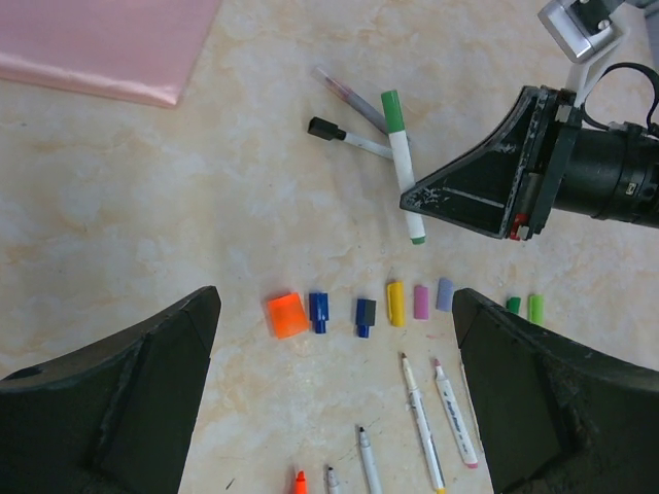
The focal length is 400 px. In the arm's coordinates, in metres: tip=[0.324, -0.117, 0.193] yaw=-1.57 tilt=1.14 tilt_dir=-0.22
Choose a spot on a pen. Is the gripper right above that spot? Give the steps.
Pen: at (415, 395)
Where the gripper would land: (237, 319)
Offset right in the picture ≈ 0.164 m
Offset up in the picture ≈ -0.064 m
Picture right, in the arm's axes = (cos(yaw), sin(yaw)) = (cos(-1.57), sin(-1.57)) = (0.001, -1.000)
Picture up, in the arm's axes = (-sin(yaw), cos(yaw)) = (1.000, 0.001)
Move = offset right · picture right + offset up · picture up = 0.164 · (0.001, -1.000) + (-0.064) · (1.000, 0.001) = (-0.064, -0.164) m
Target = tip + move = (0.324, -0.117) + (-0.064, -0.164) = (0.260, -0.281) m
Length of the move = √((-0.064)² + (-0.164)²) = 0.176 m
Lined up (within 0.02 m)? 0.176 ≥ 0.02, so no
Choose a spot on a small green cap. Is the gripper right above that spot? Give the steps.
Small green cap: at (513, 301)
Where the gripper would land: (237, 319)
Offset right in the picture ≈ 0.293 m
Offset up in the picture ≈ 0.026 m
Picture right, in the arm's axes = (cos(yaw), sin(yaw)) = (cos(-1.57), sin(-1.57)) = (0.001, -1.000)
Picture up, in the arm's axes = (-sin(yaw), cos(yaw)) = (1.000, 0.001)
Move = offset right · picture right + offset up · picture up = 0.293 · (0.001, -1.000) + 0.026 · (1.000, 0.001) = (0.026, -0.293) m
Target = tip + move = (0.324, -0.117) + (0.026, -0.293) = (0.350, -0.410) m
Length of the move = √(0.026² + (-0.293)²) = 0.294 m
Lined up (within 0.02 m)? 0.294 ≥ 0.02, so no
